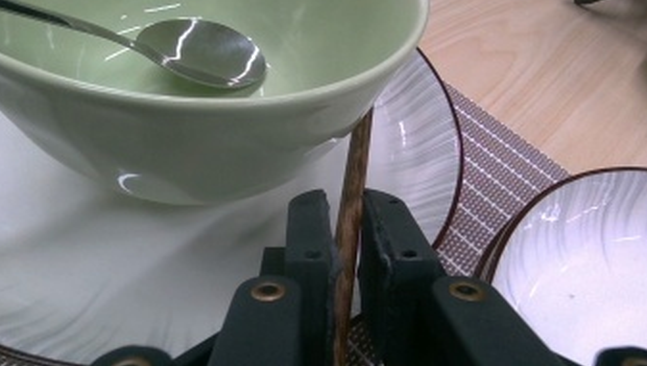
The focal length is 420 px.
What is the distance between the camera and the white plate at (39, 257) (metres)? Just the number.

0.119

Hey, which is nearer the camera, the surface at (73, 154) or the surface at (98, 305)?

surface at (73, 154)

Quick one: the surface at (10, 179) or the surface at (258, 133), which is farther out from the camera?

surface at (10, 179)

Is the surface at (139, 35) farther from the camera than the surface at (565, 52)? Answer yes or no.

No.

